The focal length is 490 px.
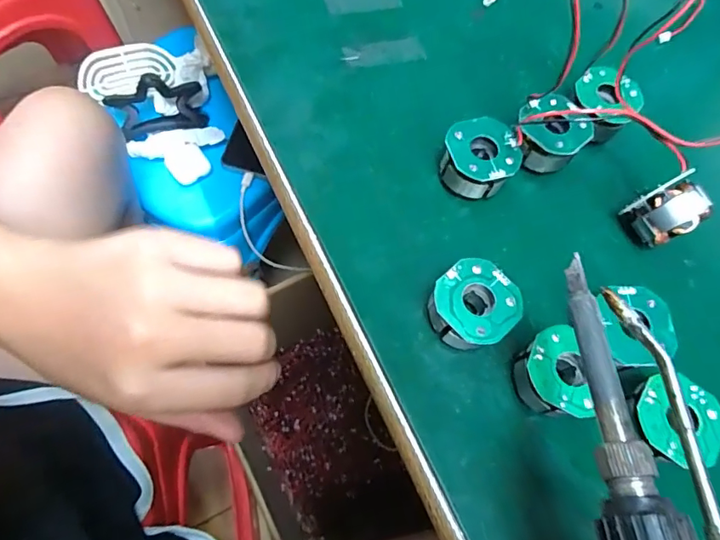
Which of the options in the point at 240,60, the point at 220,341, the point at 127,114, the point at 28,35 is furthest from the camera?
the point at 28,35

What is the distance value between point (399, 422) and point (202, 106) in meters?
0.559

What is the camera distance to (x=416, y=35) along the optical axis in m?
0.256

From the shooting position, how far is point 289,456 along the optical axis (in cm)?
81.1

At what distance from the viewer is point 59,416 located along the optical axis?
1.161ft

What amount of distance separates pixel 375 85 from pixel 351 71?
1.5 cm

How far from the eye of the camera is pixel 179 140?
577 mm

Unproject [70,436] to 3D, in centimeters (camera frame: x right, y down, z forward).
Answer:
(-21.3, 12.2, 35.7)

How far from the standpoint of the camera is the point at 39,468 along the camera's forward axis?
1.025 feet

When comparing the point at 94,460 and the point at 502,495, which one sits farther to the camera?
the point at 94,460

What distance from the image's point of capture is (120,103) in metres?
0.558

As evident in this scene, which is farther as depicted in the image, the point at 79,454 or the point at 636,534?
the point at 79,454

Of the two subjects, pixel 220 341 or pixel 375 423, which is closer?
pixel 220 341

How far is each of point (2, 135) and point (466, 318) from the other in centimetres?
43.1

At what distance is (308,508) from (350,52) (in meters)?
0.794

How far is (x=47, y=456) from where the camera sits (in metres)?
0.319

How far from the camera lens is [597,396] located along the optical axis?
5.10 inches

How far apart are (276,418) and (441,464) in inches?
27.88

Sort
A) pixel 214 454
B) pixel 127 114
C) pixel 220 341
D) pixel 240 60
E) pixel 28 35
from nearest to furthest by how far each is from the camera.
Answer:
pixel 220 341 < pixel 240 60 < pixel 127 114 < pixel 28 35 < pixel 214 454

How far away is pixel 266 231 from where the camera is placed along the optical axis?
25.36 inches

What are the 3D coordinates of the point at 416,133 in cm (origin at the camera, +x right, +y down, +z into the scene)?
(2.7, -6.5, 23.3)

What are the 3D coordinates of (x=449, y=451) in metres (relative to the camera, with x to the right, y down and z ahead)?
(0.032, 0.065, 0.174)

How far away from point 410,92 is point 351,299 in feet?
0.380
